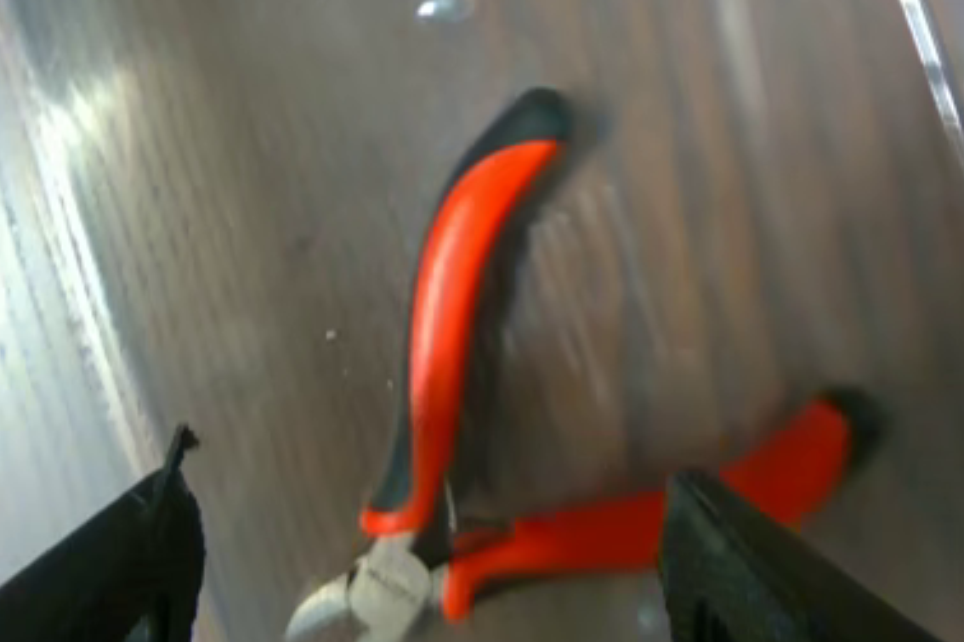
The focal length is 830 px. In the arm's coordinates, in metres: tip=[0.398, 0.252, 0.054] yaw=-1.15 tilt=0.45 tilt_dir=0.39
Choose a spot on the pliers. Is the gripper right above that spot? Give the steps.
Pliers: at (424, 569)
Spot straight below the gripper: (421, 435)
Error right in the image ≈ 0.001 m
Error up in the image ≈ -0.025 m
Image right, in the arm's axes = (cos(yaw), sin(yaw)) = (cos(-1.15), sin(-1.15)) = (0.408, -0.913)
Image up, in the arm's axes = (-sin(yaw), cos(yaw)) = (0.913, 0.408)
Move = error right * image right + error up * image up = 0.001 * (0.408, -0.913) + (-0.025) * (0.913, 0.408) = (-0.022, -0.011) m
Goal = tip + move = (0.398, 0.252) + (-0.022, -0.011) = (0.376, 0.241) m
Length of the move = sqrt((-0.022)^2 + (-0.011)^2) = 0.025 m
Lined up (within 0.02 m)? 0.025 >= 0.02, so no
